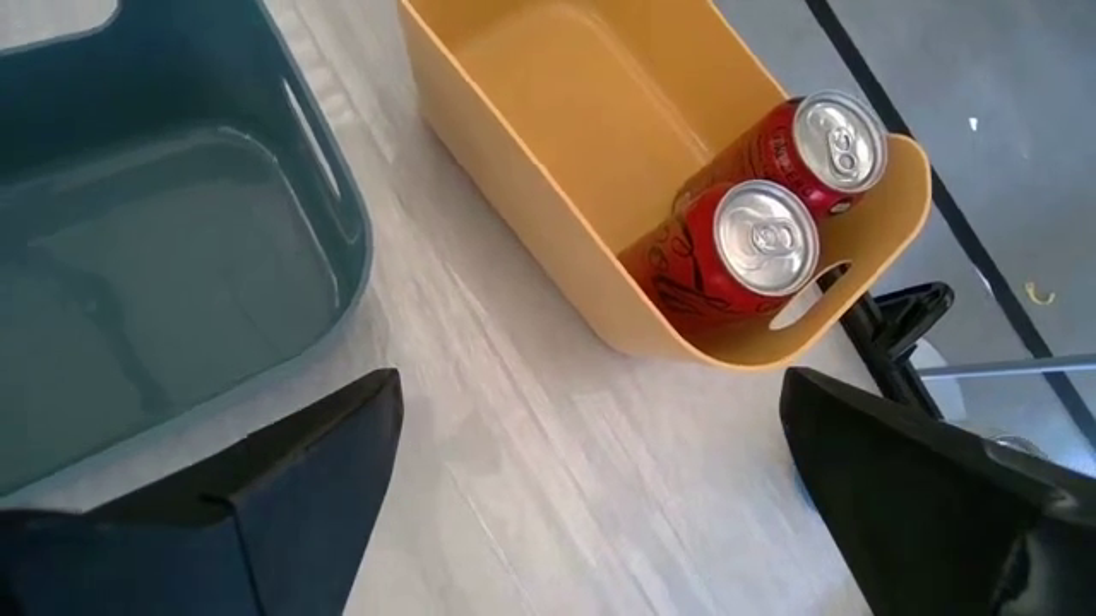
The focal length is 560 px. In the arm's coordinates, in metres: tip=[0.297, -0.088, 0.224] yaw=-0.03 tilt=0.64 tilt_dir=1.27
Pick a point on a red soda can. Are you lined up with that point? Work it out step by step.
Red soda can: at (725, 262)
Going straight down, the gripper lands at: (488, 433)
Gap right in the picture ≈ 0.092 m
Gap up in the picture ≈ 0.071 m
Picture right, in the arm's axes = (cos(yaw), sin(yaw)) = (cos(-0.03), sin(-0.03)) = (1.000, -0.030)
Picture up, in the arm's axes = (-sin(yaw), cos(yaw)) = (0.030, 1.000)
Move = gap right × picture right + gap up × picture up = 0.092 × (1.000, -0.030) + 0.071 × (0.030, 1.000) = (0.094, 0.068) m
Goal = tip + move = (0.297, -0.088) + (0.094, 0.068) = (0.391, -0.020) m
Distance to move = √(0.094² + 0.068²) = 0.116 m
Lined up (within 0.02 m)? 0.116 ≥ 0.02, so no
